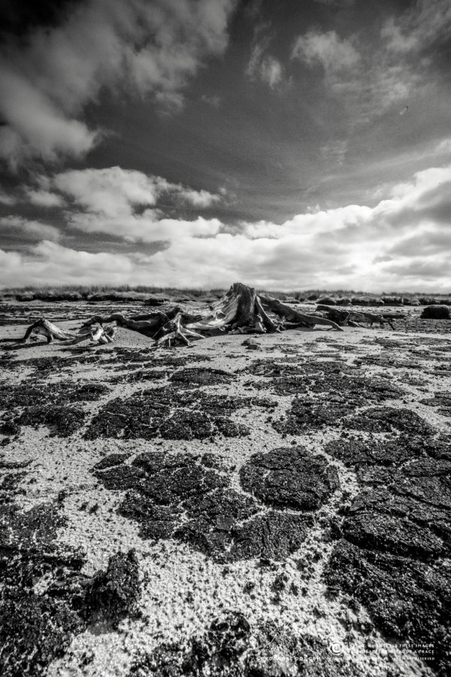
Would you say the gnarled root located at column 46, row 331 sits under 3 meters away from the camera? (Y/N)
N
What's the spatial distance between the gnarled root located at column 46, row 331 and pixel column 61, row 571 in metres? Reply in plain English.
That's roughly 3.40 meters.
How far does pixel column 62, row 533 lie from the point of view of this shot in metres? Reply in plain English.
It's 1.55 meters away.
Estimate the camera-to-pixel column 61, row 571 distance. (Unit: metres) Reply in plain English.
1.45 meters.
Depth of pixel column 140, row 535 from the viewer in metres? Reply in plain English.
Pixel column 140, row 535 sits about 1.55 meters away.
